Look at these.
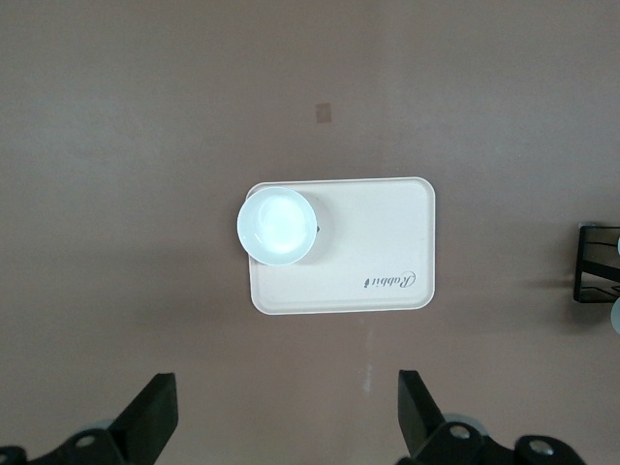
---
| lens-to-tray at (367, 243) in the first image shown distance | 62.0 centimeters. |
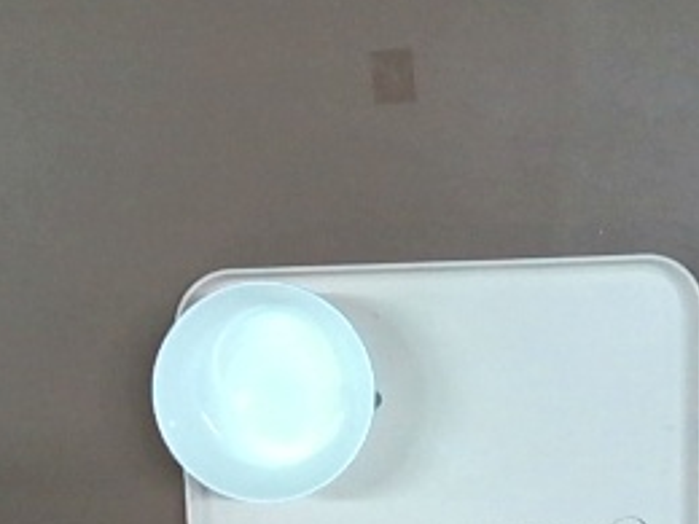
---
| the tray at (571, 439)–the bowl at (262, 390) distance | 18.4 centimeters. |
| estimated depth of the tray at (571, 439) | 60.7 centimeters. |
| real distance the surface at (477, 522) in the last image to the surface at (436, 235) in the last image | 17.1 centimeters. |
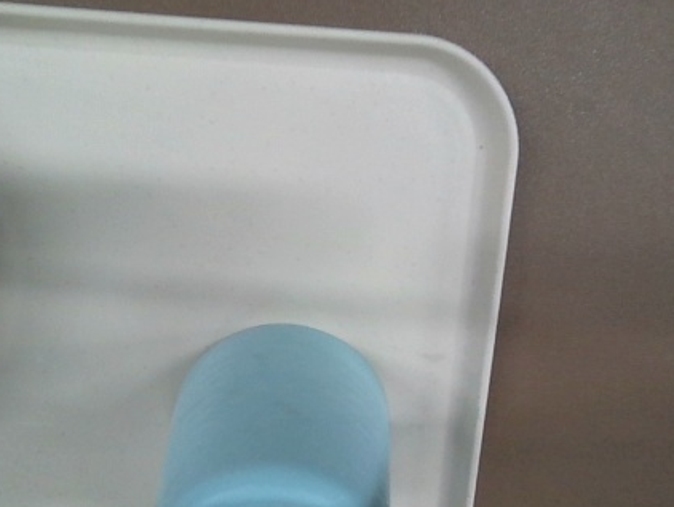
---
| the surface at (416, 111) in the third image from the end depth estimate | 59.3 centimeters. |
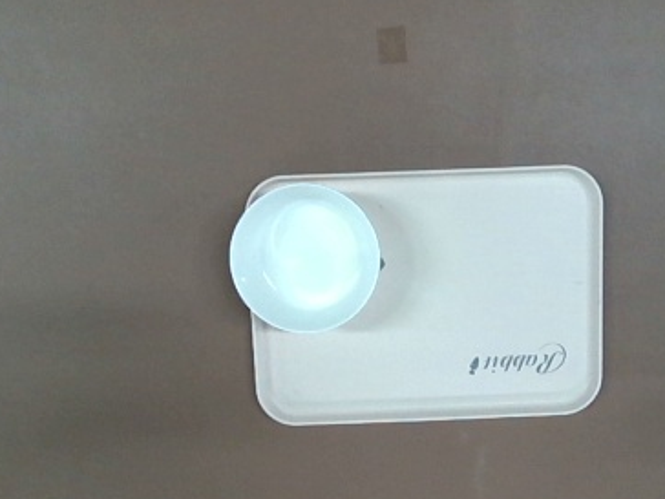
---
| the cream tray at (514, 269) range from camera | 61.0 centimeters. |
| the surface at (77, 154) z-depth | 62.1 centimeters. |
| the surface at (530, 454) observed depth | 62.5 centimeters. |
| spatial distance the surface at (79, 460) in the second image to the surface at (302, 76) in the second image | 25.8 centimeters. |
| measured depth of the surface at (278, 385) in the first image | 65.3 centimeters. |
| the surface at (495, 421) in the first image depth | 66.5 centimeters. |
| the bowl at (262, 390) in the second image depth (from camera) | 58.9 centimeters. |
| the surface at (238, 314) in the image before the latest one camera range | 20.7 centimeters. |
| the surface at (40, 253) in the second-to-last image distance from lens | 19.9 centimeters. |
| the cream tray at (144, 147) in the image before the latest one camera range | 19.6 centimeters. |
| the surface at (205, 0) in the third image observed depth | 19.1 centimeters. |
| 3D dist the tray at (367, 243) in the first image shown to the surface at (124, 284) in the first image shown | 41.3 centimeters. |
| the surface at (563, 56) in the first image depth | 58.3 centimeters. |
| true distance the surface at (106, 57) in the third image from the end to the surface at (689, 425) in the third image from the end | 39.8 centimeters. |
